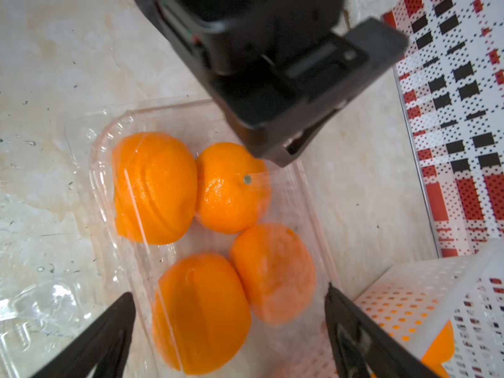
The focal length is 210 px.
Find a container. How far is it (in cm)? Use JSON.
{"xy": [263, 352], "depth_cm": 21.2}
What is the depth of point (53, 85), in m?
0.178
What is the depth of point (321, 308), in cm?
24.5
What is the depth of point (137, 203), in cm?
12.8
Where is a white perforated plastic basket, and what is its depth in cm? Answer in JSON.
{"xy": [417, 298], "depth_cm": 20.5}
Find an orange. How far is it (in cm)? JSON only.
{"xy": [204, 303], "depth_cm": 14.6}
